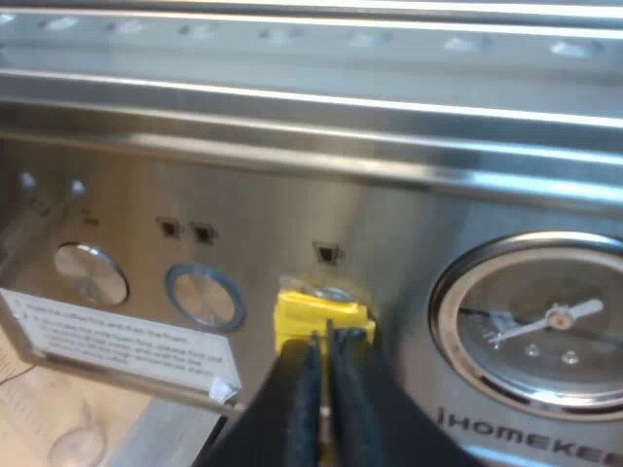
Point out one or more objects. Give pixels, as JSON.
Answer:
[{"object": "yellow button", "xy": [321, 313]}]

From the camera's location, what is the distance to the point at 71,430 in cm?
44.2

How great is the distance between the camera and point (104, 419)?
44.7cm

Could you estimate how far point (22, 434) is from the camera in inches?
17.35
